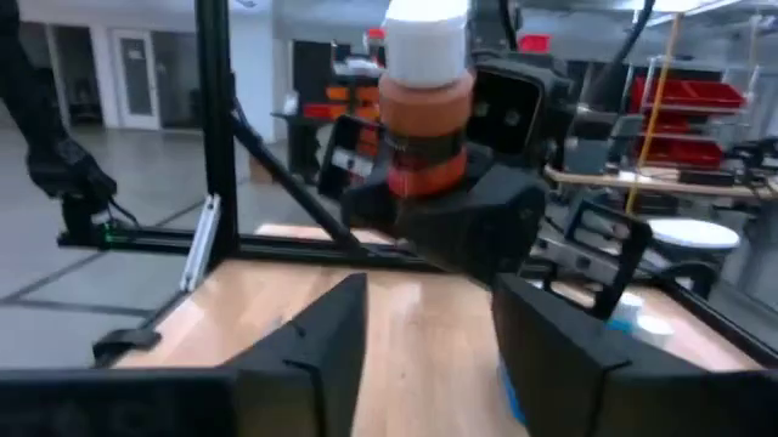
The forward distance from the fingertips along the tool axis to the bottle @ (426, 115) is 72 millimetres.
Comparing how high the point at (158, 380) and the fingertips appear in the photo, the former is lower.
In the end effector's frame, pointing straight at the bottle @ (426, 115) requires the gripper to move up.
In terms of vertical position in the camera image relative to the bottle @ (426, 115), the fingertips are further down.
